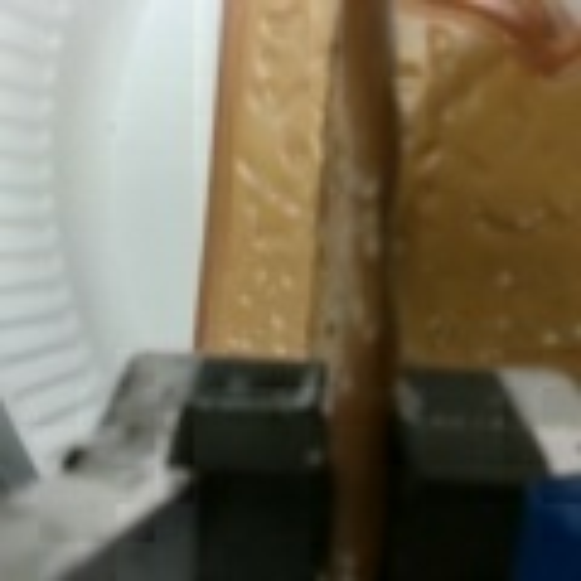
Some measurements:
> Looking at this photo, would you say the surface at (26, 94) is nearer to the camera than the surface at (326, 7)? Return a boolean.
false
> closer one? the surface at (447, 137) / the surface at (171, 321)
Looks like the surface at (447, 137).
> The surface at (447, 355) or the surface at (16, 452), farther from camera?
The surface at (16, 452), I'd say.
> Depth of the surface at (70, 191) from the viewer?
That's 17.3 cm.
